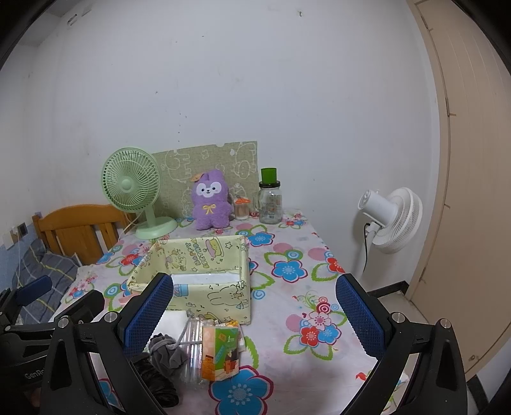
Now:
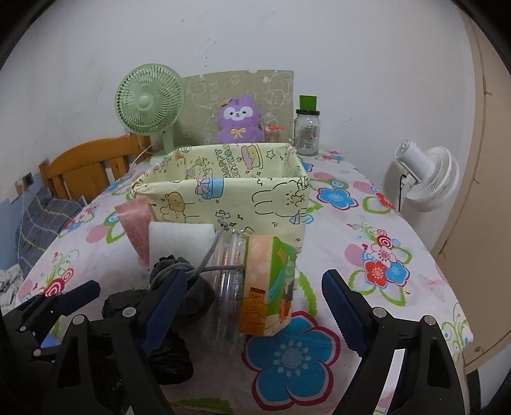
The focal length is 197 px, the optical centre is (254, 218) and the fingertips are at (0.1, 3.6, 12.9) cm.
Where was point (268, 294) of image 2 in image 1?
[214, 358]
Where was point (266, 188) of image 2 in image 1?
[215, 291]
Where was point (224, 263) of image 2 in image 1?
[192, 339]
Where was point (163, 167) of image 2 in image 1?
[147, 261]
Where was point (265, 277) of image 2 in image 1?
[212, 349]
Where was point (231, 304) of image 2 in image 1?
[198, 362]
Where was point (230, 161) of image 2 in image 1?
[198, 251]
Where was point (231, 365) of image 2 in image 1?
[202, 397]
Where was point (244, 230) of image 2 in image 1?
[206, 313]
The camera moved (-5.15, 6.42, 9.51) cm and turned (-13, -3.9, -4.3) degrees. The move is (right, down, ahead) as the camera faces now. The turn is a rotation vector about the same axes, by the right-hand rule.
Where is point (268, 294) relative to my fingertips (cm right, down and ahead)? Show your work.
Same point in image 1: (214, 358)
Lens distortion: too large to triangulate
Estimated depth ≈ 12.3 cm
Right of the camera ≈ 0.9 cm
Down from the camera ≈ 5.0 cm
From the fingertips = (right, down, depth) - fingertips = (0.9, 5.0, 12.3) - (0.1, 3.6, 12.9) = (0.8, 1.4, -0.6) cm
If I closed now, would that point be between the fingertips? maybe
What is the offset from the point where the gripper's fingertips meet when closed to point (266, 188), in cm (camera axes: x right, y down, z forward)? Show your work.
Same point in image 1: (215, 291)
Lens distortion: too large to triangulate
Estimated depth ≈ 18.2 cm
Right of the camera = (x - centre x) * depth / focal length = (266 - 254) * 18.2 / 197 = 1.1 cm
Down from the camera = (y - centre y) * depth / focal length = (188 - 218) * 18.2 / 197 = -2.8 cm
From the fingertips = (right, down, depth) - fingertips = (1.1, -2.8, 18.2) - (0.1, 3.6, 12.9) = (1.0, -6.4, 5.3) cm
If I closed now, would that point be between the fingertips? no
